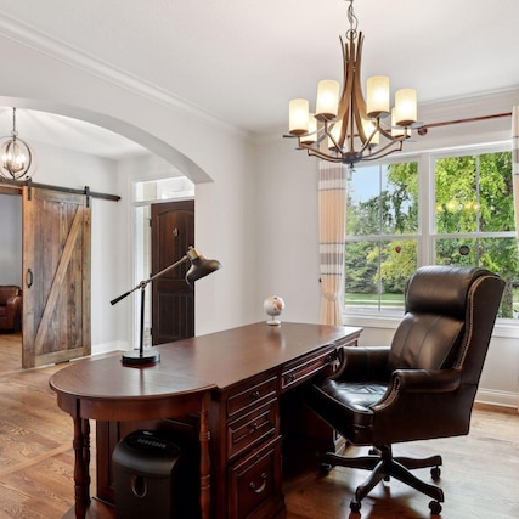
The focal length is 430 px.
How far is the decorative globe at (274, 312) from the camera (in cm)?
311.5
